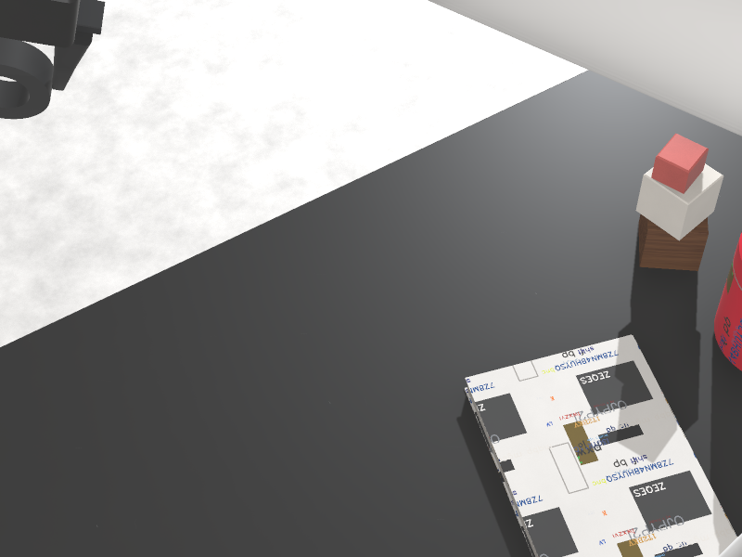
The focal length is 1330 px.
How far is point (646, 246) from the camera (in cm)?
98.0
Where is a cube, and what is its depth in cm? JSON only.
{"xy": [677, 204], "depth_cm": 93.5}
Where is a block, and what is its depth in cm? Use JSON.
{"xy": [679, 163], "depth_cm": 91.8}
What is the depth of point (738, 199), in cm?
104.0
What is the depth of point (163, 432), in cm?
91.7
